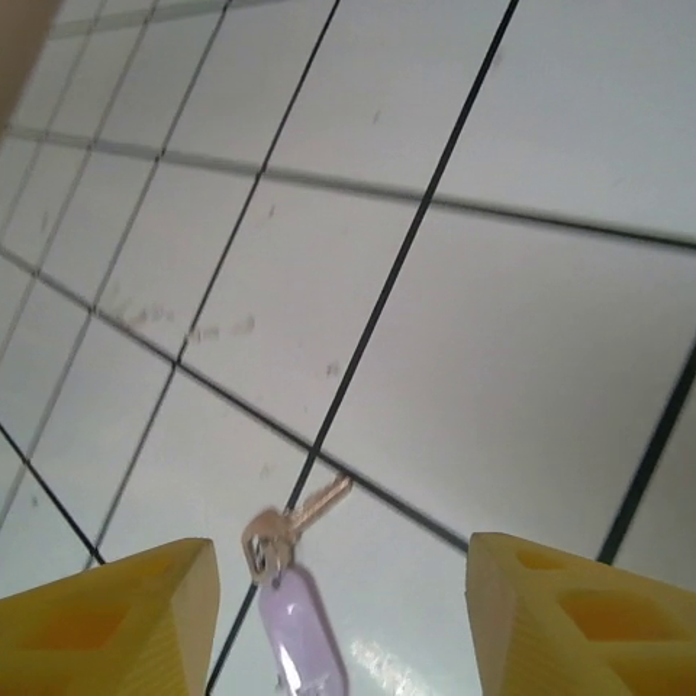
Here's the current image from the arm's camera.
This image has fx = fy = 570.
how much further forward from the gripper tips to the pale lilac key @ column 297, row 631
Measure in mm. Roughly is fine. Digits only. 62
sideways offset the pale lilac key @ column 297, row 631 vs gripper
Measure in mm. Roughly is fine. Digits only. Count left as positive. 13
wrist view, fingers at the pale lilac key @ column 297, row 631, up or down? down
